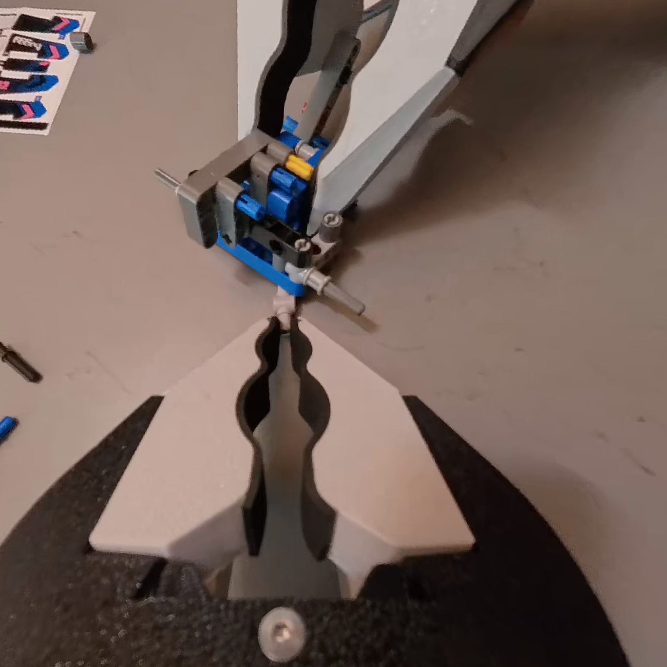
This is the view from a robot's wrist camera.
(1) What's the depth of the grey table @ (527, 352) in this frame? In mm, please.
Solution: Depth: 151 mm.
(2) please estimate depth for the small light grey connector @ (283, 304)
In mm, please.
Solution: I'd say 153 mm.
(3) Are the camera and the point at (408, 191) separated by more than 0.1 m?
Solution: Yep
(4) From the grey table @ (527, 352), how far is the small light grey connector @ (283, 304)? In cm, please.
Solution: Best guess: 9.1 cm.
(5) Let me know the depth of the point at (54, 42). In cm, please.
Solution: Somewhere near 20.4 cm.
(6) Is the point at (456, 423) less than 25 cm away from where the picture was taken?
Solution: Yep
